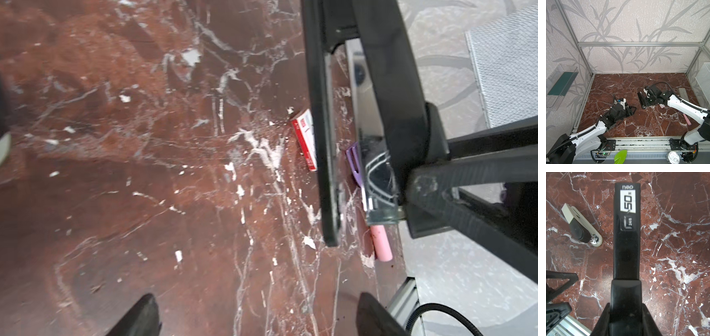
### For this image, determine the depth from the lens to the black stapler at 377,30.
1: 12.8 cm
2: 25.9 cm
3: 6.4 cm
1

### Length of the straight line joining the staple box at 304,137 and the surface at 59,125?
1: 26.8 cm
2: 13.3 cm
1

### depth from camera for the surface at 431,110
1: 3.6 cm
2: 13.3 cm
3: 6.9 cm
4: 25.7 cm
2

